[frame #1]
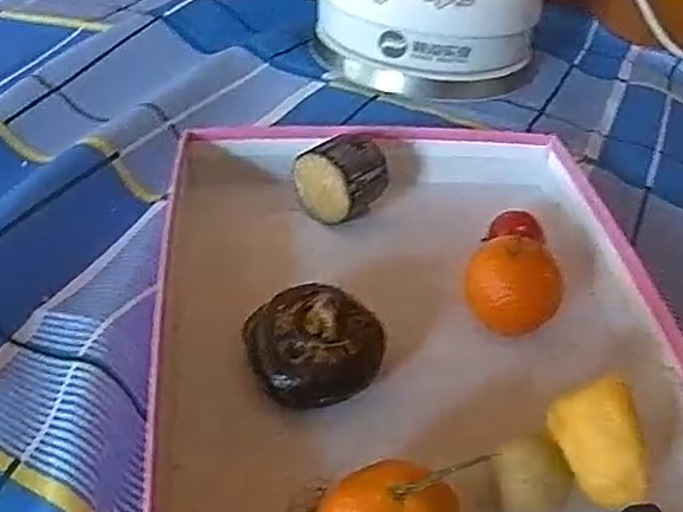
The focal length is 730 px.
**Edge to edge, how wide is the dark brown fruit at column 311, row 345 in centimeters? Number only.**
4.8

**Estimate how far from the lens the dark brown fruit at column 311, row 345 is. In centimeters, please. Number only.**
24.2

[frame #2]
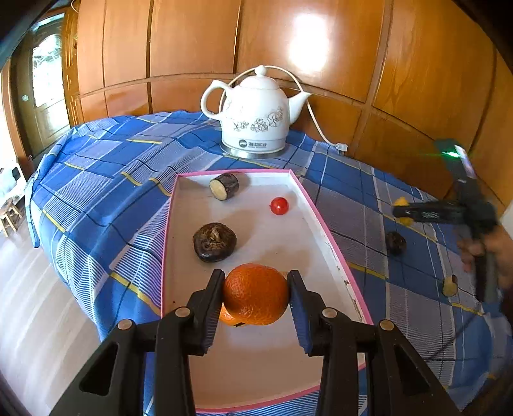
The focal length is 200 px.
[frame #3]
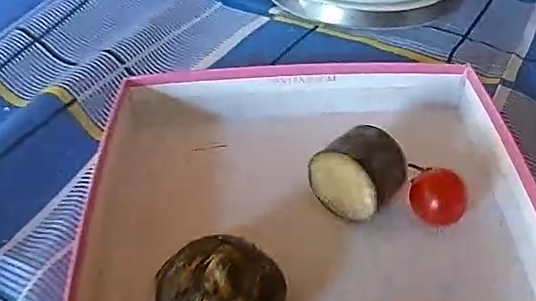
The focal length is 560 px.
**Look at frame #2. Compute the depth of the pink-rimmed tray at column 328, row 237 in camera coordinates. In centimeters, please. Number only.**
22.6

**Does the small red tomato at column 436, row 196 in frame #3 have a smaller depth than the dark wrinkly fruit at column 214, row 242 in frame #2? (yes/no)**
no

